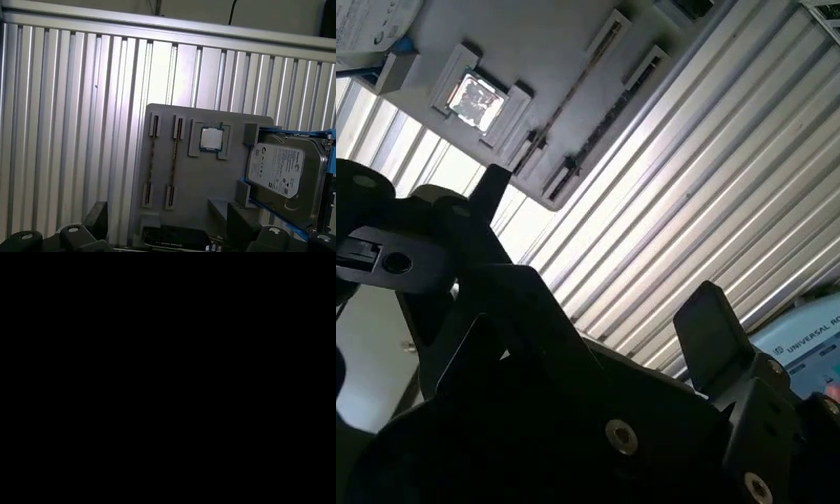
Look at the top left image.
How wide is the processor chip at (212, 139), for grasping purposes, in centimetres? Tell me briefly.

For the processor chip at (212, 139), the width is 3.3 centimetres.

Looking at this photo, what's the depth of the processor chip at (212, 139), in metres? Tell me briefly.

Along the camera's viewing axis, the processor chip at (212, 139) is 0.351 metres out.

